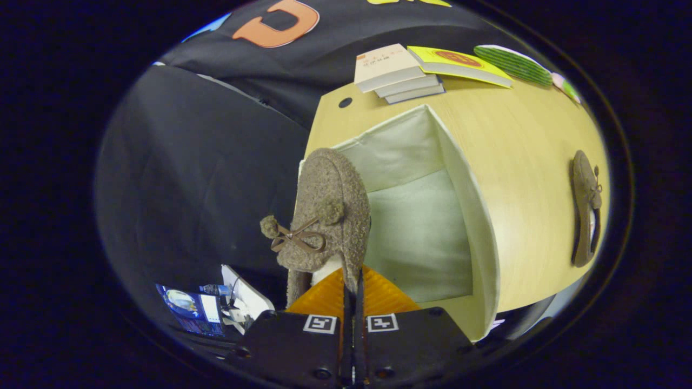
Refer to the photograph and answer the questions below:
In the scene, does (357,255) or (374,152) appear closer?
(357,255)

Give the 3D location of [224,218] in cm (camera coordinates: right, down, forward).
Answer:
(-60.7, 9.0, 68.0)

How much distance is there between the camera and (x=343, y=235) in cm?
12.4

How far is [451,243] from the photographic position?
260mm

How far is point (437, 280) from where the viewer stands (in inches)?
10.00

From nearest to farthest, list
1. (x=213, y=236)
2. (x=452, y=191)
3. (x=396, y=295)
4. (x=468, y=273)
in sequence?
(x=396, y=295) → (x=468, y=273) → (x=452, y=191) → (x=213, y=236)

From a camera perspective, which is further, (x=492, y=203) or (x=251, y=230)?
(x=251, y=230)

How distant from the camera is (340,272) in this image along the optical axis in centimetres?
12.2

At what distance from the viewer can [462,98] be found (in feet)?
0.97

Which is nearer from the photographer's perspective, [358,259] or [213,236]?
[358,259]

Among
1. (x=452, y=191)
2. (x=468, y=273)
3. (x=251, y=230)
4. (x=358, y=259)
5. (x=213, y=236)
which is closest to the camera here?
(x=358, y=259)

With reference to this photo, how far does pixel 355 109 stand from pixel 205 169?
2.243 ft

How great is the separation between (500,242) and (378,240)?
23.9 cm

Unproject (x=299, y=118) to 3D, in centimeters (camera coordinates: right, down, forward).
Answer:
(-29.8, -53.1, 85.9)

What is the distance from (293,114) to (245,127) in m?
0.29

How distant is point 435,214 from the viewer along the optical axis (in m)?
0.29

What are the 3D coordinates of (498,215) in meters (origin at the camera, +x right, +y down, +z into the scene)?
(0.251, 0.029, 0.228)

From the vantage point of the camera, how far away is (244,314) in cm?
51.0

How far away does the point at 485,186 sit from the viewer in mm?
252

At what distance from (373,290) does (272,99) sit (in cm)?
98.1

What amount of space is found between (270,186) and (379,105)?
68.0cm

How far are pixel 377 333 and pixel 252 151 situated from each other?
2.938ft

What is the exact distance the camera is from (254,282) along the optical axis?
765 millimetres
